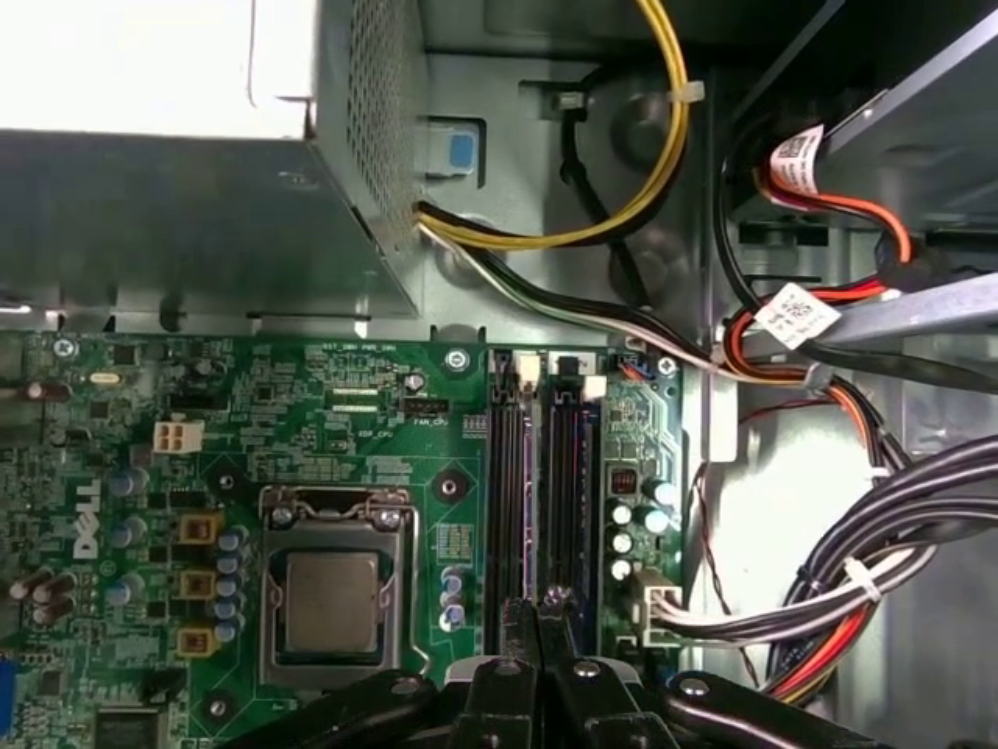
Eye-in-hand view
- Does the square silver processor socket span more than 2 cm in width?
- Yes
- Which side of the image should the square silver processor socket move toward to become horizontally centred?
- Right
